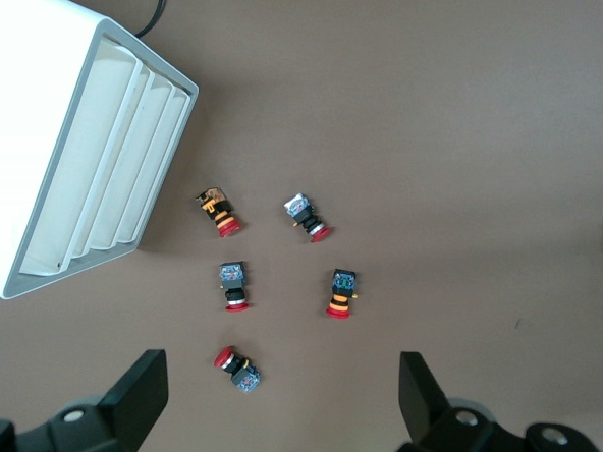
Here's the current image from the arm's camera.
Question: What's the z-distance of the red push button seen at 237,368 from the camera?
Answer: 66 centimetres

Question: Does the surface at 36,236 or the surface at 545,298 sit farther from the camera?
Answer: the surface at 545,298

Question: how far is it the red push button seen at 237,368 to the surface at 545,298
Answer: 52 centimetres

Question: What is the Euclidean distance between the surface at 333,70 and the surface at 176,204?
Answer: 33 centimetres

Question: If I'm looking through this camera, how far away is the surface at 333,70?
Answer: 62 centimetres

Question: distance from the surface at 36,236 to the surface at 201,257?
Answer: 29 centimetres

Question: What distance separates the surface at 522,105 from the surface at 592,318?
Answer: 37 centimetres

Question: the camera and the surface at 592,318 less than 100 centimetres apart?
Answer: yes

